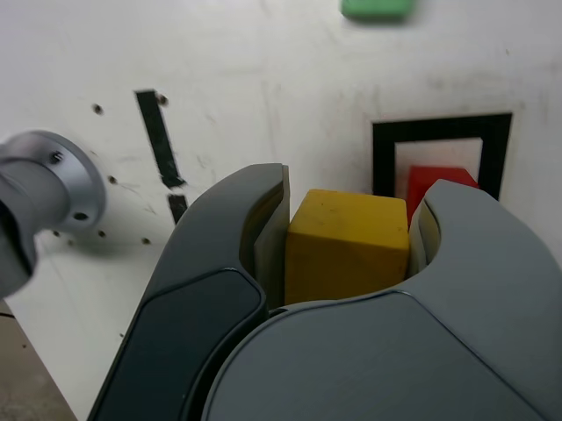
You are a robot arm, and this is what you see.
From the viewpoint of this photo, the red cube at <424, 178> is 253 mm away.
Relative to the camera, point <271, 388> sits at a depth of 55 mm.
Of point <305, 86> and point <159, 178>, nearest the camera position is point <305, 86>.
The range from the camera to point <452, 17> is 219 mm.
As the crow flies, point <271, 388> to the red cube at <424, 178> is 232 mm.
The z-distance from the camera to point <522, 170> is 254 mm.
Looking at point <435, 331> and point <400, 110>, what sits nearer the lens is point <435, 331>.
